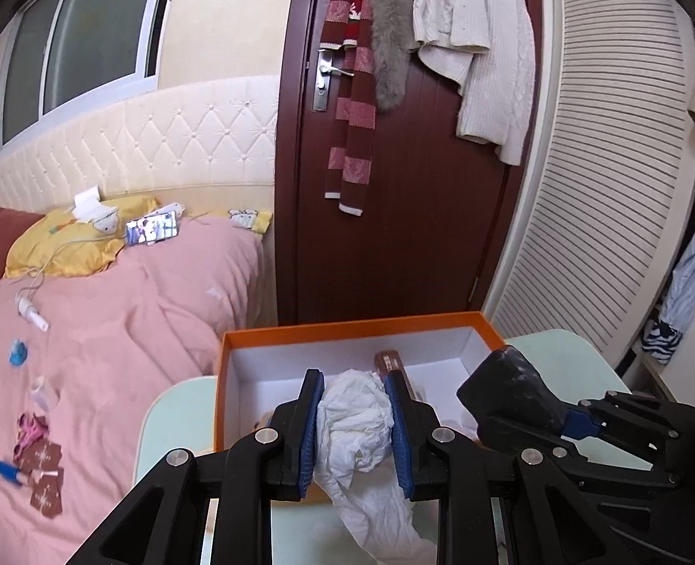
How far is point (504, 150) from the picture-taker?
2.410 feet

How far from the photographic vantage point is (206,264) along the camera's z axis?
58.8cm

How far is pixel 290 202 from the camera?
0.862 m

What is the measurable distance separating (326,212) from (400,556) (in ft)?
2.899

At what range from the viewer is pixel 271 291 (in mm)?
1002

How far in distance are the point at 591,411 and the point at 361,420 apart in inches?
4.97

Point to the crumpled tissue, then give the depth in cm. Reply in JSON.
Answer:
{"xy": [353, 415], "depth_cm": 9.1}

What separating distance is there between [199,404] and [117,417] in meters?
0.172

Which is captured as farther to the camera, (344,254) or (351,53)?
(344,254)

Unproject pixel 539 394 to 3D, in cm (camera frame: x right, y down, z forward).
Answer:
(9.0, 5.0, 11.0)

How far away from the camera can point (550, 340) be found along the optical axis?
348 mm

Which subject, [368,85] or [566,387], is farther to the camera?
[368,85]

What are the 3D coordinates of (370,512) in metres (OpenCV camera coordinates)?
(0.008, 0.080, 0.081)

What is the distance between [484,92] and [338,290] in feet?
2.649

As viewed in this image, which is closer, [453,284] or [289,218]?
[289,218]

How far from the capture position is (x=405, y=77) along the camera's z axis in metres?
0.649

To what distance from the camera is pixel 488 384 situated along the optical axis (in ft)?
0.421

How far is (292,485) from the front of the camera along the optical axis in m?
0.061
